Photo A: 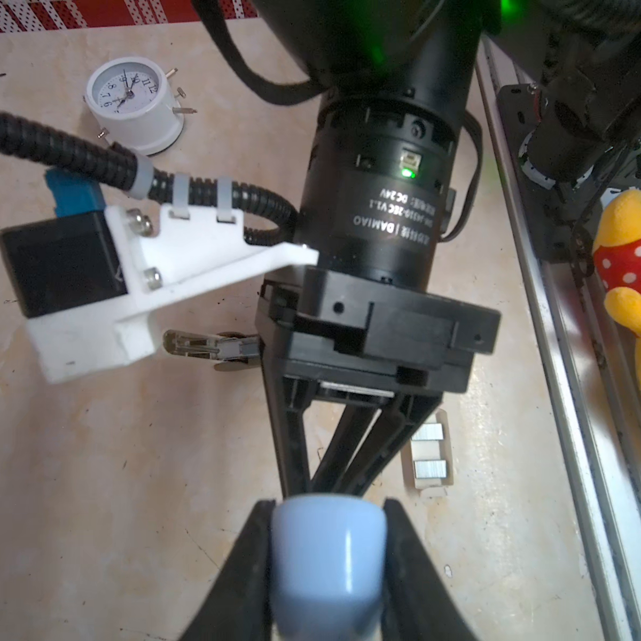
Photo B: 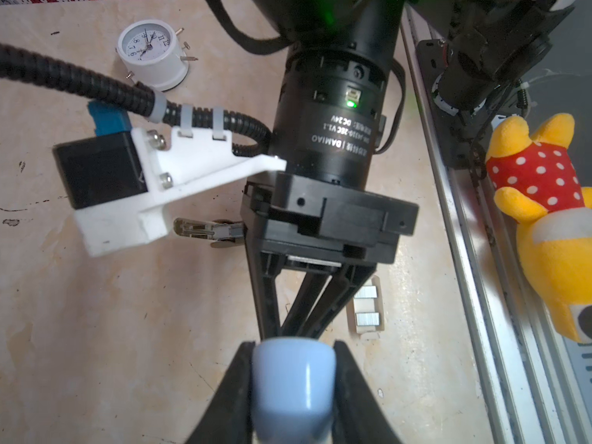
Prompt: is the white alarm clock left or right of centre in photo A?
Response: Left.

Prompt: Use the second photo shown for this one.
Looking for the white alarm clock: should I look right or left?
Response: Left.

